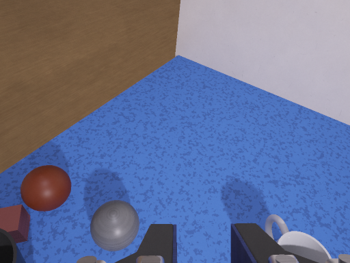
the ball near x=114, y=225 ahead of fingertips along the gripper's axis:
22.2 cm
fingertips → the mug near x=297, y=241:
29.9 cm
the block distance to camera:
32.8 cm
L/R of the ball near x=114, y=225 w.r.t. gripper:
left
